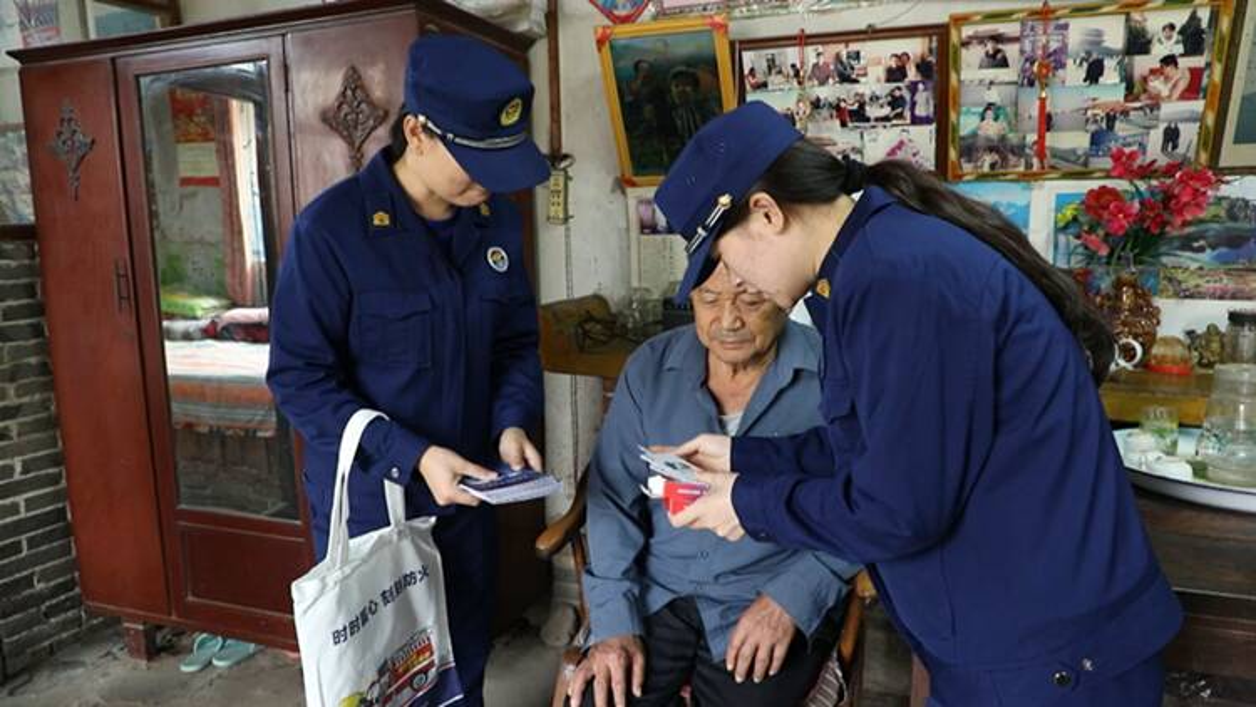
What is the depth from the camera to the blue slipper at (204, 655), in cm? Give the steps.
Edges: (210, 633), (189, 672)
True size across the view ≈ 15.0 cm
Size in the image = √((210 - 189)² + (672 - 633)²) = 44 px
Focal length ≈ 880 px
Depth = focal length × true size / size in the image = 880 × 15.0 / 44 = 300.0 cm
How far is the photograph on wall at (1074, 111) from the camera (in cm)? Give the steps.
Edges: (1017, 104), (1123, 100)
True size across the view ≈ 28.9 cm
Size in the image = √((1123 - 1017)² + (104 - 100)²) = 106 px
Depth = focal length × true size / size in the image = 880 × 28.9 / 106 = 239.9 cm
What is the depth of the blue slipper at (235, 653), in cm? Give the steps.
Edges: (214, 666), (257, 644)
True size across the view ≈ 16.1 cm
Size in the image = √((257 - 214)² + (666 - 644)²) = 48 px
Depth = focal length × true size / size in the image = 880 × 16.1 / 48 = 295.2 cm
